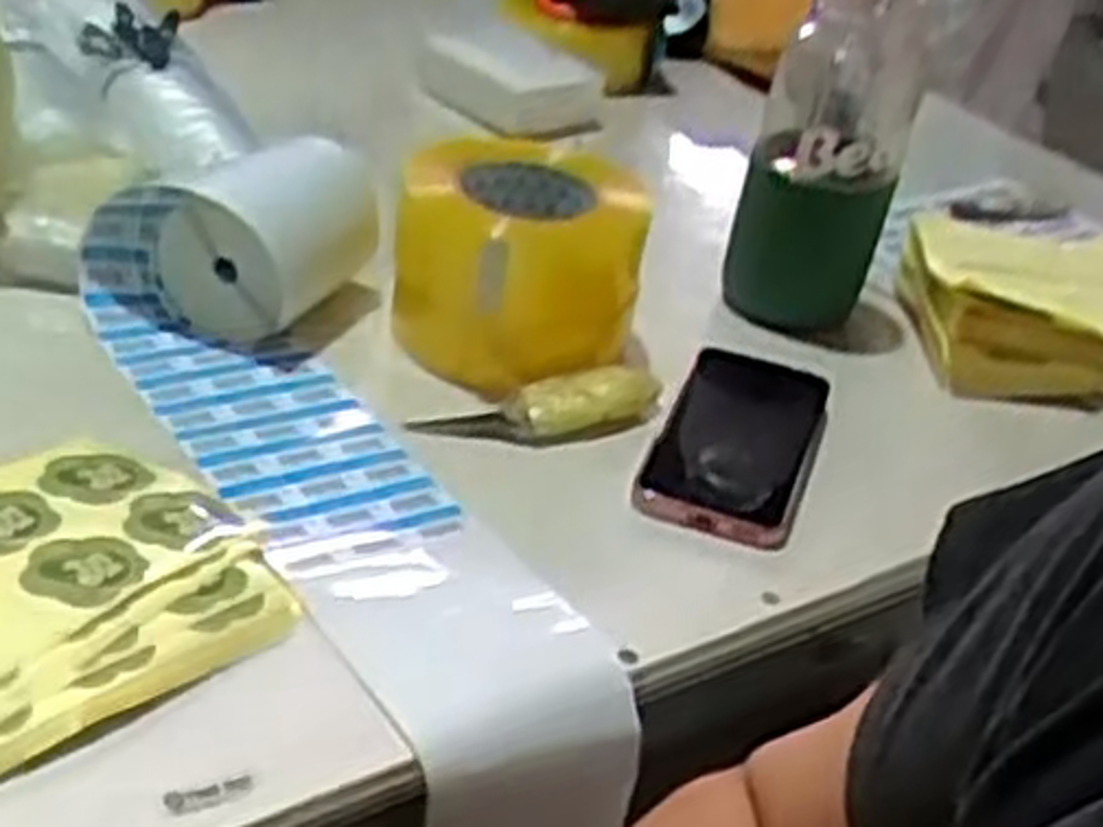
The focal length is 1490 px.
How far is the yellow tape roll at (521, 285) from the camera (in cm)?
84.4
